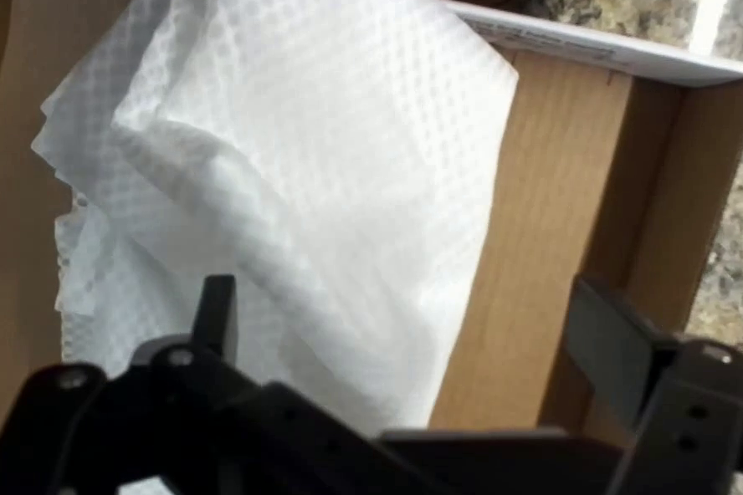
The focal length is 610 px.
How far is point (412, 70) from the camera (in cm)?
21.8
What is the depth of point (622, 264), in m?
0.290
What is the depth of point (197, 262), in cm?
21.8
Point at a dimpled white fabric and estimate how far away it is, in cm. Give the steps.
Pixel: (330, 130)
Edge pixels: (45, 111), (488, 214)
Size in pixels = √((488 − 45)² + (214 − 111)²) = 455 px
Actual size ≈ 16.8 cm
Distance = focal length × actual size / size in pixels = 610 × 16.8 / 455 = 22.5 cm
